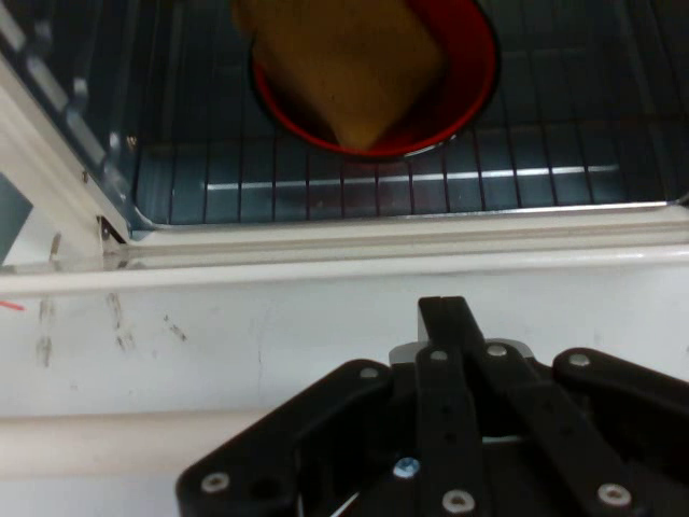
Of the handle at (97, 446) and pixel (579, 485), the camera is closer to pixel (579, 485).
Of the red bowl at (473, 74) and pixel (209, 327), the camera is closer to the red bowl at (473, 74).
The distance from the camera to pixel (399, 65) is forty-one centimetres.
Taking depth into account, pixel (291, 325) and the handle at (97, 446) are fourteen centimetres apart.
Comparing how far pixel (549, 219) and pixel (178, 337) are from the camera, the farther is pixel (178, 337).
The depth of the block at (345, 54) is forty centimetres.
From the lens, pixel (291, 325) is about forty-six centimetres away.
